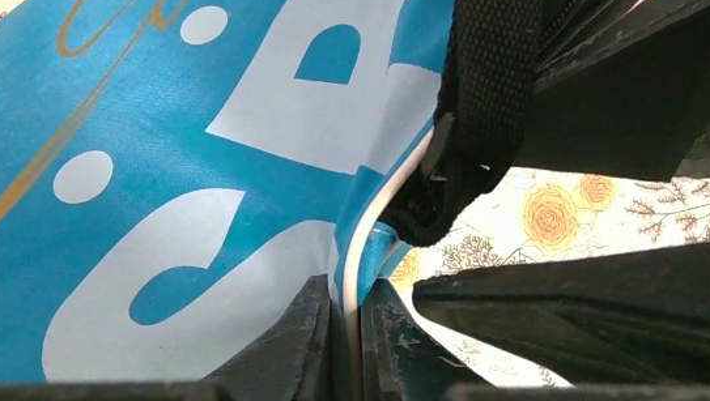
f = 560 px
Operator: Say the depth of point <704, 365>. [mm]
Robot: Depth: 75 millimetres.
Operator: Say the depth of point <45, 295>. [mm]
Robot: Depth: 161 millimetres.
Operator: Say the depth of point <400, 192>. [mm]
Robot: Depth: 120 millimetres.
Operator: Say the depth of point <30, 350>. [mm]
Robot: Depth: 148 millimetres.
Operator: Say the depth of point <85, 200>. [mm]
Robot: Depth: 179 millimetres.
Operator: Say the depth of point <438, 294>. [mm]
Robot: Depth: 109 millimetres.
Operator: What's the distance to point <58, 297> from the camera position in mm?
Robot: It's 160 millimetres away.
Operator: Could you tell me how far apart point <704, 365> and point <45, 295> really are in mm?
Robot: I'd say 162 millimetres.
